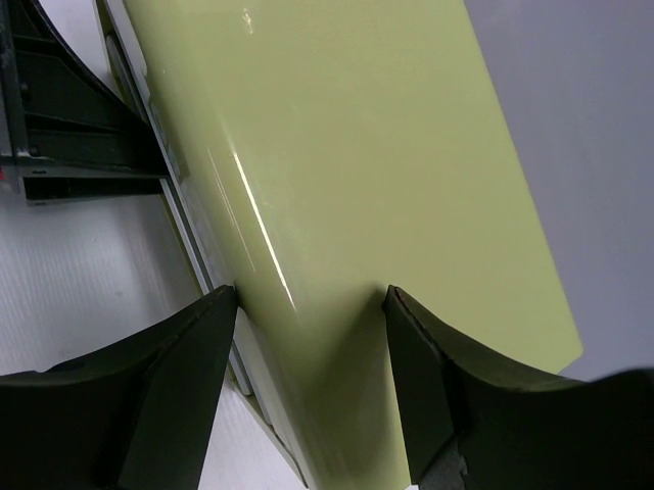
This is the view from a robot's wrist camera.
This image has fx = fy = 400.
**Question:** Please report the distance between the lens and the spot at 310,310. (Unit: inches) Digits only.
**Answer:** 5.5

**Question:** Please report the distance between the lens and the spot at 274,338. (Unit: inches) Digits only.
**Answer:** 5.4

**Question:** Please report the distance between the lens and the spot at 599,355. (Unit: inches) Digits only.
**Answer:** 14.8

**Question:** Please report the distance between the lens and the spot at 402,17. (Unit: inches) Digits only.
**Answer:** 6.5

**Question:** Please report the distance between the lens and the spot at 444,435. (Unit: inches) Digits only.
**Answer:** 3.1

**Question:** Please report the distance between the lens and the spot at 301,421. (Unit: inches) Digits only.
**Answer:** 5.4

